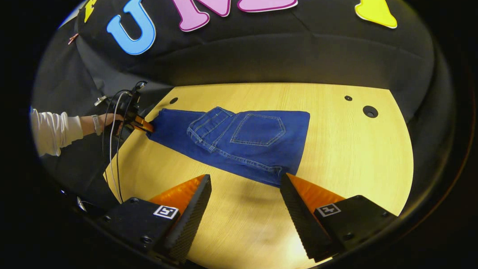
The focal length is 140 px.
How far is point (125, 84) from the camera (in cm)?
81.1
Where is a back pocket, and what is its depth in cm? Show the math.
Position in the image: (257, 130)
Opposite edges: (237, 127), (285, 133)
Apparent size = sqrt((285 - 237)^2 + (133 - 127)^2) = 48 px
True size: about 13.1 cm
Depth = focal length * true size / apparent size = 140 * 13.1 / 48 = 38.2 cm
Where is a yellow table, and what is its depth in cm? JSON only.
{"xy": [356, 152], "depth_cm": 24.0}
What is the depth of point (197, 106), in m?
0.610
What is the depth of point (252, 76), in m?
0.560
